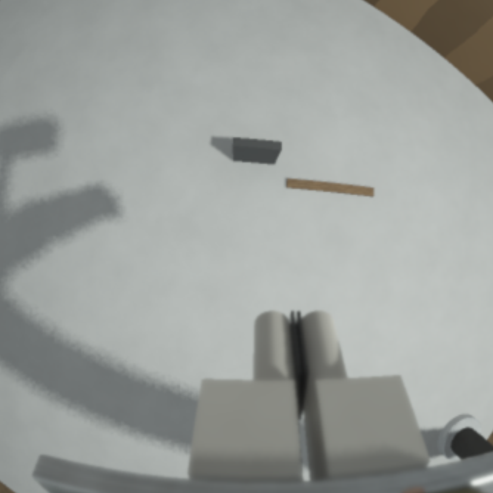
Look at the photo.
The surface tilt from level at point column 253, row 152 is 88 deg.
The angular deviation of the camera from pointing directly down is 2 deg.
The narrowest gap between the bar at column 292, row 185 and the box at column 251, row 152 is 1.0 inches.
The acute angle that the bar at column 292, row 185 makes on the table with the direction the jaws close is 3 deg.
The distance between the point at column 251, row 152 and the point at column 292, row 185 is 3.2 inches.
